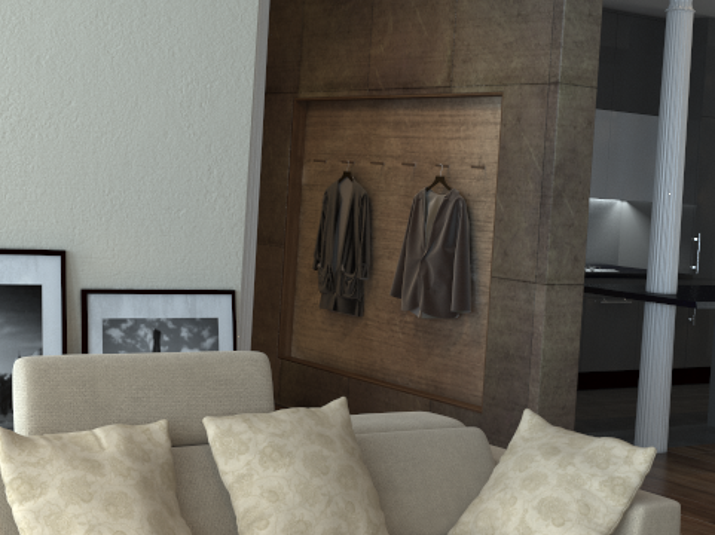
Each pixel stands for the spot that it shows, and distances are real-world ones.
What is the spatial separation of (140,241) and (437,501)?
1813 mm

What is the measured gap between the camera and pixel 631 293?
7.73 meters

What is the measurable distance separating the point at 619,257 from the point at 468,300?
456 cm

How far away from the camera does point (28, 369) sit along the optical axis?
11.5 ft

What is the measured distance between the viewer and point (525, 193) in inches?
266

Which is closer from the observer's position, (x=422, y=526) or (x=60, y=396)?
(x=60, y=396)

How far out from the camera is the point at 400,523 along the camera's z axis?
4.02m

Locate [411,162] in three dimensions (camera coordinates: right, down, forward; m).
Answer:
(0.31, -0.61, 7.68)

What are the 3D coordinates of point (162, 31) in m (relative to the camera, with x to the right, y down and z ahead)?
(-0.79, -0.95, 5.26)

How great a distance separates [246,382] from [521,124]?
10.9 feet

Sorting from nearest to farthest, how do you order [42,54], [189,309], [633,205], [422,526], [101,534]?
[101,534]
[422,526]
[42,54]
[189,309]
[633,205]

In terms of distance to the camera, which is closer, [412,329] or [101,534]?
[101,534]

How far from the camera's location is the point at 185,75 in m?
5.33

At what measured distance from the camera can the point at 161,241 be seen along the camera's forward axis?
5341 millimetres

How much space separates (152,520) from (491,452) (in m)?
1.38

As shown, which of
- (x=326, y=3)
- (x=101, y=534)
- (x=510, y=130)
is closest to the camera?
(x=101, y=534)

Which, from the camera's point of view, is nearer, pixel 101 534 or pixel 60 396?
pixel 101 534

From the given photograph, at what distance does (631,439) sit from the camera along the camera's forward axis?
8264mm

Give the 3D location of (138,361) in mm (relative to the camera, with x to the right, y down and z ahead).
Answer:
(-614, 264, 3696)

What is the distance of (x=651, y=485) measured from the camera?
6.97m

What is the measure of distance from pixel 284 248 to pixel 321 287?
49cm

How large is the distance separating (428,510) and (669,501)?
72cm

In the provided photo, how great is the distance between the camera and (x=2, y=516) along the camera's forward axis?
3.32 metres
